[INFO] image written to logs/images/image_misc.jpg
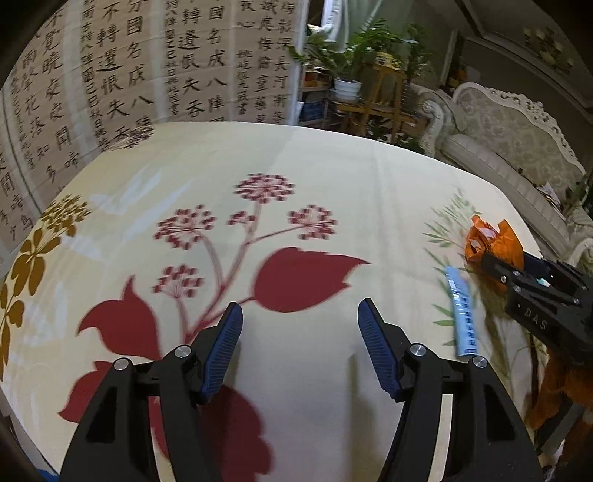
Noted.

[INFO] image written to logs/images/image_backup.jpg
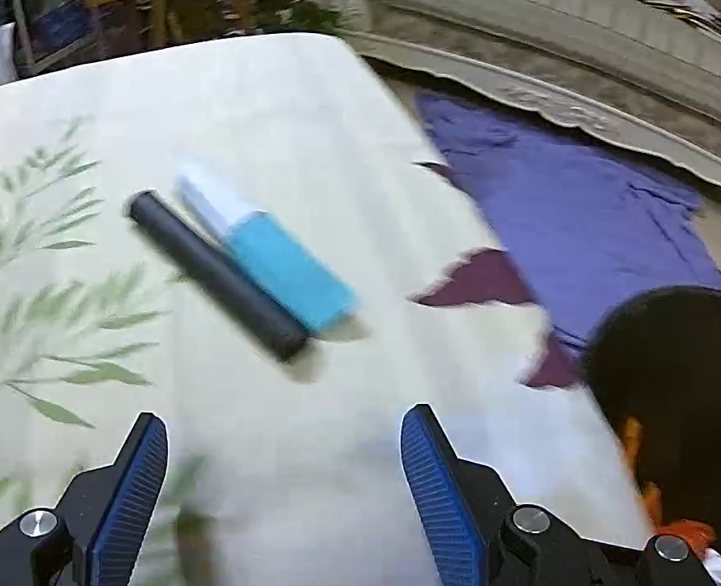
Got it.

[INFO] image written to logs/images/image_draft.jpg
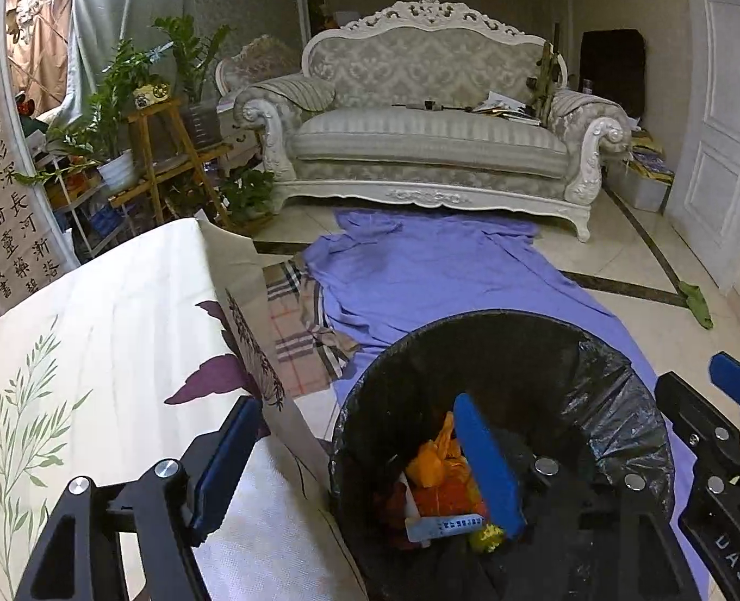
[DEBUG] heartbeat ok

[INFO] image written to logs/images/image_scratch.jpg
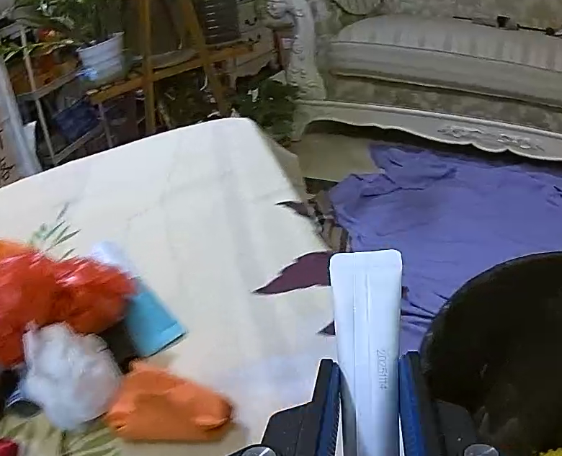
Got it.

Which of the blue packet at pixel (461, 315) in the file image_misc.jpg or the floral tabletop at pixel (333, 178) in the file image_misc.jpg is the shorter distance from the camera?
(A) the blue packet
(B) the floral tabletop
A

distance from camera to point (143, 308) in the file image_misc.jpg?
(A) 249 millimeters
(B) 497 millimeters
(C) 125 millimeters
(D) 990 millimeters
C

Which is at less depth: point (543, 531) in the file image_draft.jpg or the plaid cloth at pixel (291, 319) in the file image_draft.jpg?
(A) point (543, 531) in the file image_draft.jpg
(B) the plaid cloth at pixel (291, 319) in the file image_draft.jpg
A

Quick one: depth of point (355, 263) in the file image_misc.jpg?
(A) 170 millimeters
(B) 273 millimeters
A

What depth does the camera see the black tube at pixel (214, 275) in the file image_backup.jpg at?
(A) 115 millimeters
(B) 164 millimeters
B

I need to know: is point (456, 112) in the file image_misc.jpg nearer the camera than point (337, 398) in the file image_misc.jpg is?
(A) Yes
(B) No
B

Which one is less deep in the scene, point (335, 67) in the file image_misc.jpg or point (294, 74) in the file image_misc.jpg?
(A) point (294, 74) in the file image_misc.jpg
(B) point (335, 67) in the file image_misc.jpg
A

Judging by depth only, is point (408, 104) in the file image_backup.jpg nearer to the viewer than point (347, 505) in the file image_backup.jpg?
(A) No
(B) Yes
A

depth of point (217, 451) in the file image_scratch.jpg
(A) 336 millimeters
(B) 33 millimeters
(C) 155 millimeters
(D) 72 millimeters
C

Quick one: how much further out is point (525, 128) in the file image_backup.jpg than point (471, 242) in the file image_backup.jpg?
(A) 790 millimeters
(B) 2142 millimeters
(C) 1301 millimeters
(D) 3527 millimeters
C

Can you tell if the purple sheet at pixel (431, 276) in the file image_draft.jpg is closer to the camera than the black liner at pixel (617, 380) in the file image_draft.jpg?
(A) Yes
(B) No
B

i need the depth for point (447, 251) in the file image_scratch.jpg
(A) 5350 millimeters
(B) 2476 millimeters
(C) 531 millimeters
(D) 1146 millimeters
D

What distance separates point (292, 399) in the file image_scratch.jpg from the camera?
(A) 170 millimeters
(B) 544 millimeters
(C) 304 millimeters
A

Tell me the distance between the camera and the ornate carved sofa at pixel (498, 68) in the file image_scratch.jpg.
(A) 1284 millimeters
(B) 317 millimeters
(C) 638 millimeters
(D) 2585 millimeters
A

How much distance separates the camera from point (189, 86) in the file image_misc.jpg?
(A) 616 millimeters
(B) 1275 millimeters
A

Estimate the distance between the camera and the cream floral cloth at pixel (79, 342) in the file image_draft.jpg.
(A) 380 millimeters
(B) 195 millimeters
B

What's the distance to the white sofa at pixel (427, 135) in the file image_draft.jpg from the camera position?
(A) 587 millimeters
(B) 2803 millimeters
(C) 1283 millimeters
C

